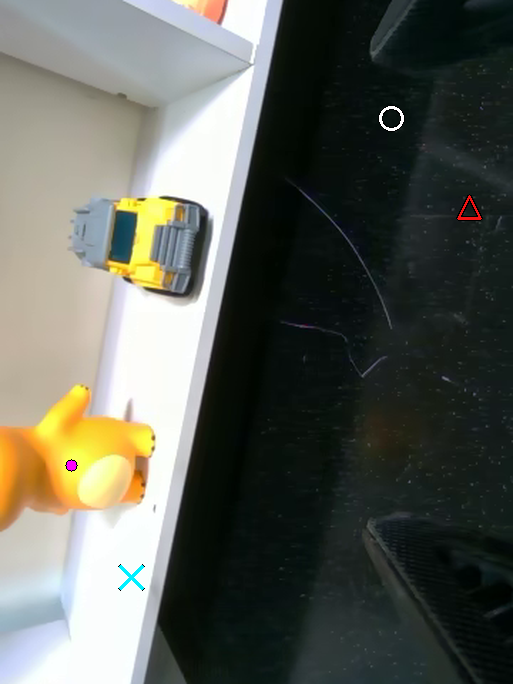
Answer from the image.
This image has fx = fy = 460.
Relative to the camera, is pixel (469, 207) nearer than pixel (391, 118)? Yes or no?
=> Yes
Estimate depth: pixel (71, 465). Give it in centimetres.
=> 31.0 cm
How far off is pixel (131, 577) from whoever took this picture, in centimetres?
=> 35.8 cm
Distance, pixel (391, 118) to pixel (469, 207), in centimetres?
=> 9.6 cm
